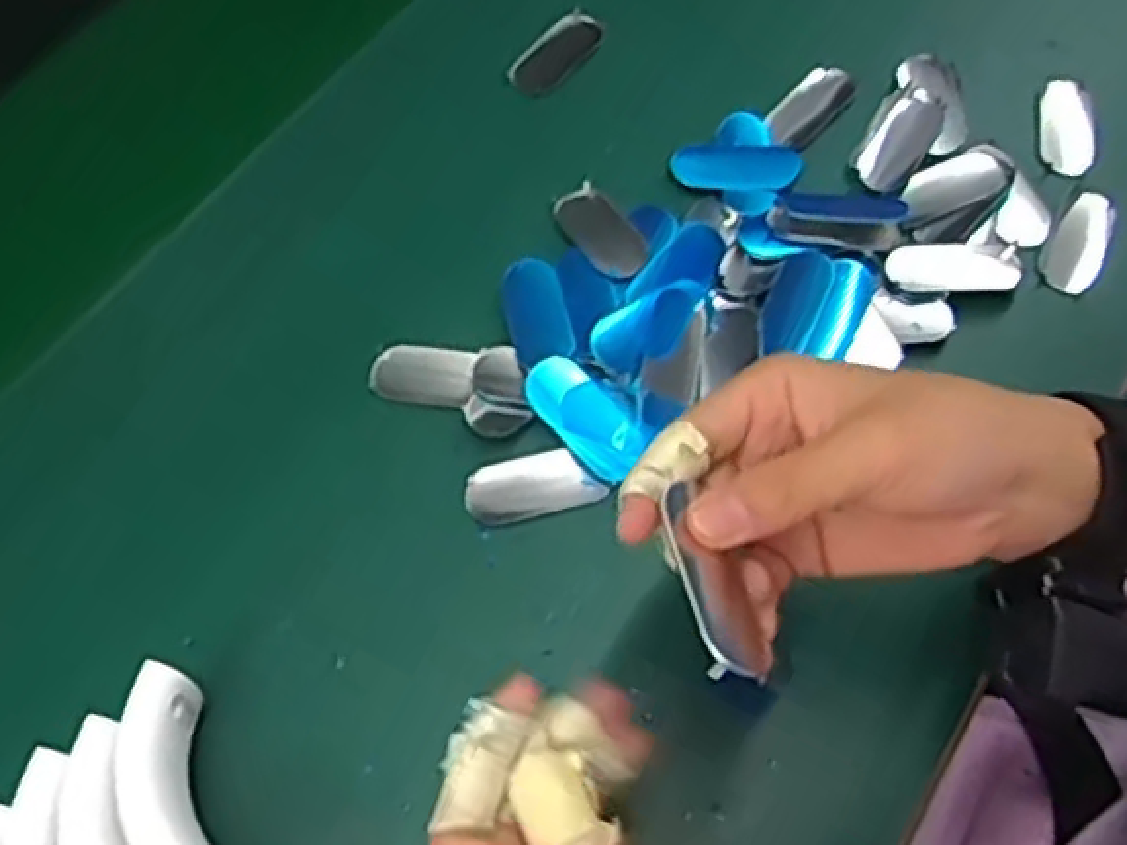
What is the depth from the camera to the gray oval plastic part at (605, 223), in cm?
49.5
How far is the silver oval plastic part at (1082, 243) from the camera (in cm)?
51.0
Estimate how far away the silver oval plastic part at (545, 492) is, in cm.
44.4
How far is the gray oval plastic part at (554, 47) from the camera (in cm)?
56.0
